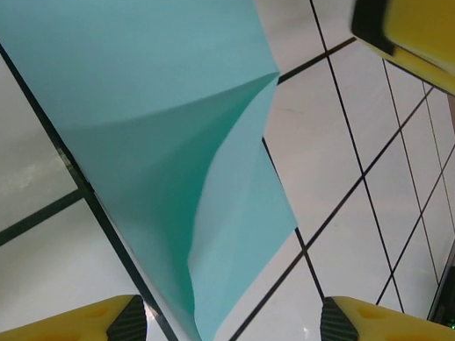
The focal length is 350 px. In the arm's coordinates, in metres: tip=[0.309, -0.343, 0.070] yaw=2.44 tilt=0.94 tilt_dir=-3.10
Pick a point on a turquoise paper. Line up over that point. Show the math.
Turquoise paper: at (148, 68)
Spot straight below the gripper: (127, 285)
Error right in the picture ≈ 0.005 m
Error up in the picture ≈ 0.089 m
Picture right, in the arm's axes = (cos(yaw), sin(yaw)) = (cos(2.44), sin(2.44)) = (-0.764, 0.645)
Picture up, in the arm's axes = (-sin(yaw), cos(yaw)) = (-0.645, -0.764)
Move = error right × picture right + error up × picture up = 0.005 × (-0.764, 0.645) + 0.089 × (-0.645, -0.764) = (-0.061, -0.065) m
Goal = tip + move = (0.309, -0.343) + (-0.061, -0.065) = (0.248, -0.408) m
Distance to move = √((-0.061)² + (-0.065)²) = 0.089 m
Lined up before the move (within 0.02 m)? 0.089 ≥ 0.02, so no
